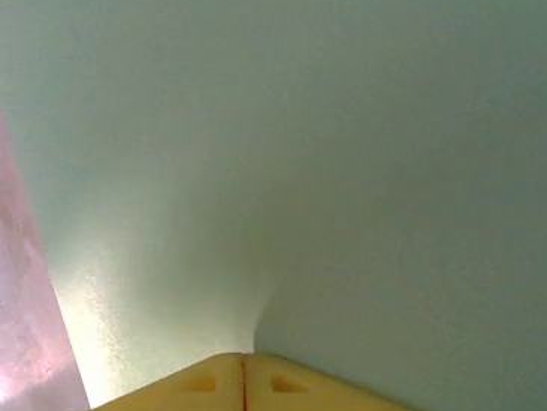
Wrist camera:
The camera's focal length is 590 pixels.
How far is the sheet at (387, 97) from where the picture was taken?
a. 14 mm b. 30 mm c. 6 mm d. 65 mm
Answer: d
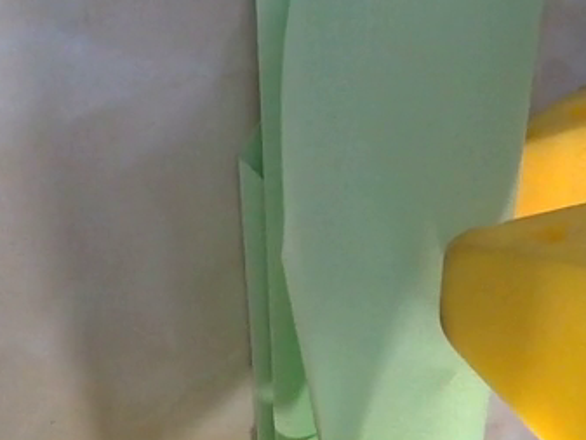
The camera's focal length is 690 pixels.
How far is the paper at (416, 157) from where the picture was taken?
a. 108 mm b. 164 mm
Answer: a
